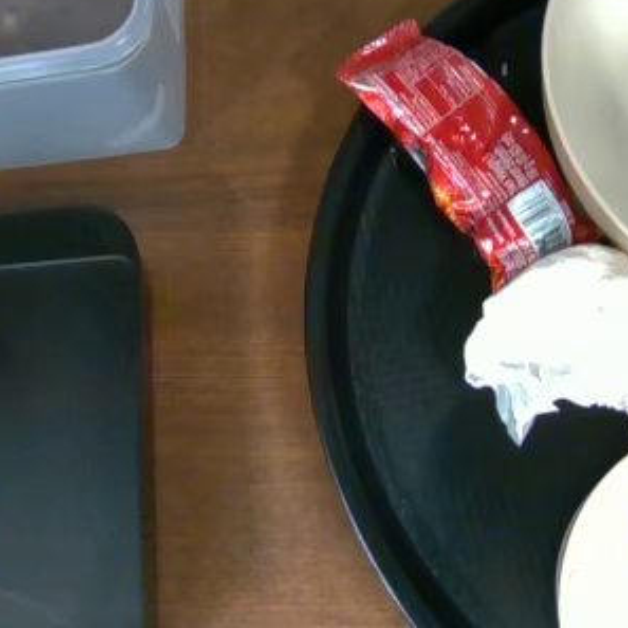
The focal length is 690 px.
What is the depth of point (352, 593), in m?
0.256
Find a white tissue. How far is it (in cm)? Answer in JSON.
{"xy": [574, 341], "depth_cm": 24.7}
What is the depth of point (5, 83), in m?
0.225
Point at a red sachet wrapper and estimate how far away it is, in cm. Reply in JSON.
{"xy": [451, 117], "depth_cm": 27.4}
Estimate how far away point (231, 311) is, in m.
0.291
